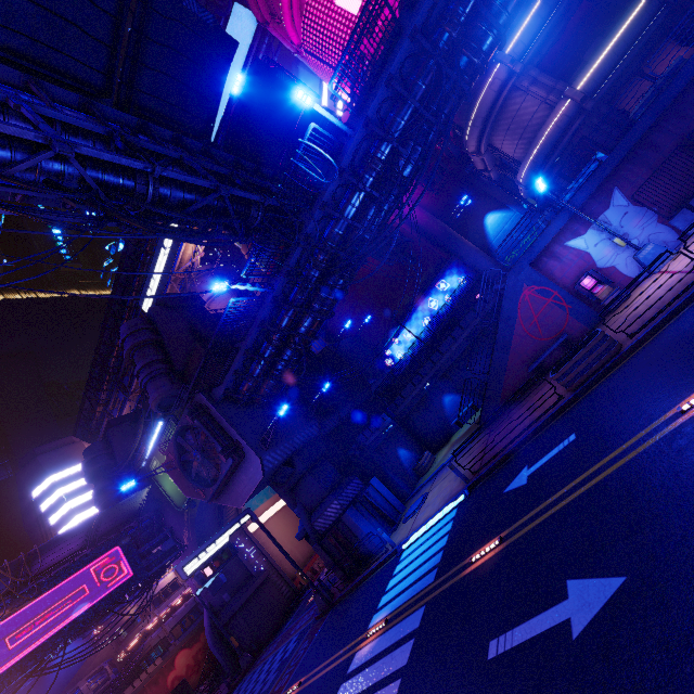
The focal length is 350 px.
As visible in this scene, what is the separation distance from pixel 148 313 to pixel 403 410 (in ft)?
78.0

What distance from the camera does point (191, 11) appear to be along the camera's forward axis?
1278 cm

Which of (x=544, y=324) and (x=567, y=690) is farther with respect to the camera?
(x=544, y=324)

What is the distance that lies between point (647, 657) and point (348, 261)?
14945mm

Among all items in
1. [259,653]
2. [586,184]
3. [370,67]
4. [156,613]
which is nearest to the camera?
[586,184]

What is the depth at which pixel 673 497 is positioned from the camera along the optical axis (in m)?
5.48

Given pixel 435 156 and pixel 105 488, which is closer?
pixel 435 156

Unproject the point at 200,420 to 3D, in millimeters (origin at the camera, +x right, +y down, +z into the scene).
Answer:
(-8059, 4014, 19031)

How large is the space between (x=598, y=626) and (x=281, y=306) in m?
16.3

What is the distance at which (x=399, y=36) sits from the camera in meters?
12.1

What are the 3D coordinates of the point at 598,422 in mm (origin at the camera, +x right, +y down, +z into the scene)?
(6850, 2056, 9469)

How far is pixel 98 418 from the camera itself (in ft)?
212

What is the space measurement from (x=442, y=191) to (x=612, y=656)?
38.7 m

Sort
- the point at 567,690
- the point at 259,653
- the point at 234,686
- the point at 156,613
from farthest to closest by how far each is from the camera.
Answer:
1. the point at 156,613
2. the point at 259,653
3. the point at 234,686
4. the point at 567,690

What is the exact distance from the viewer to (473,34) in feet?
42.1

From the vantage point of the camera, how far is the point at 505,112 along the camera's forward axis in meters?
22.2

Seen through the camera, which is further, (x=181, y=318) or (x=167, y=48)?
(x=181, y=318)

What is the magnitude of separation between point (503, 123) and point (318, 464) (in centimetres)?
2513

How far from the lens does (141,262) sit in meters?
49.5

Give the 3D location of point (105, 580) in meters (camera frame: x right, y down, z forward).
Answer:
(-18.89, 18.30, 27.17)

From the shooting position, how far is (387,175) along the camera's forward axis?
14.9m

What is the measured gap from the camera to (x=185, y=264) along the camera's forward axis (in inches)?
1905

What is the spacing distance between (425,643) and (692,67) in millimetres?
22054
